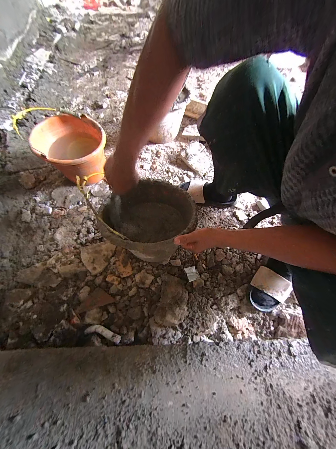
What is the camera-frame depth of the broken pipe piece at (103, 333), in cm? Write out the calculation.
Edges: (86, 328), (121, 339)
Actual span across the view: about 11.9 cm
Apparent span = sqrt((121 - 86)^2 + (339 - 328)^2) = 37 px
Focal length: about 150 px
Depth = focal length * actual span / apparent span = 150 * 11.9 / 37 = 48.2 cm
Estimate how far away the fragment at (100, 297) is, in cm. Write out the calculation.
Edges: (81, 307), (114, 298)
Actual span across the view: about 12.1 cm
Apparent span = sqrt((114 - 81)^2 + (307 - 298)^2) = 34 px
Depth = focal length * actual span / apparent span = 150 * 12.1 / 34 = 53.4 cm
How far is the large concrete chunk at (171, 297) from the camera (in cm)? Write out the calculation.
Edges: (179, 278), (166, 327)
Actual span across the view: about 16.8 cm
Apparent span = sqrt((179 - 166)^2 + (327 - 278)^2) = 51 px
Depth = focal length * actual span / apparent span = 150 * 16.8 / 51 = 49.4 cm
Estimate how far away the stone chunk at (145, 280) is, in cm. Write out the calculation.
Edges: (135, 275), (150, 285)
Actual span across the view: about 6.6 cm
Apparent span = sqrt((150 - 135)^2 + (285 - 275)^2) = 18 px
Depth = focal length * actual span / apparent span = 150 * 6.6 / 18 = 55.0 cm
